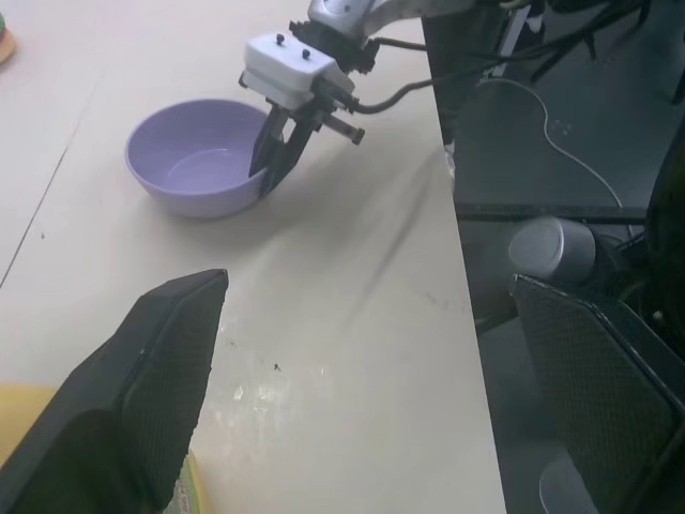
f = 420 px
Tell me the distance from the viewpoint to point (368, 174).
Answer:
39.8 cm
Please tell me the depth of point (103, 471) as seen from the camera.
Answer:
5.7 cm
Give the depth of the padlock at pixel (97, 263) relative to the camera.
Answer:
No padlock in view, so I can't say.
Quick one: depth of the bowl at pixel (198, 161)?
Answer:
38.9 cm
